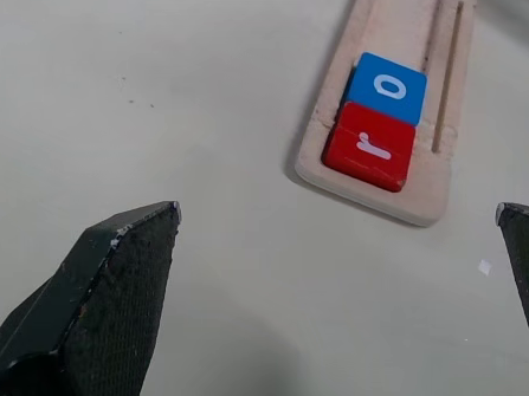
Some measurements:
Input: If the robot shifts sideways to the camera's right, does it go toward or away from the wooden tray at (411, 18)?
Output: toward
Input: Which half of the photo would a careless crop have to discard to lose the blue block at (387, 88), left or right?
Output: right
Input: If you stood opposite the camera facing the lens, which side is the wooden tray at (411, 18) on, right or left?
Output: left
Input: If the blue block at (387, 88) were pushed a little toward the left edge of the frame, would it get farther from the centre?
Output: no
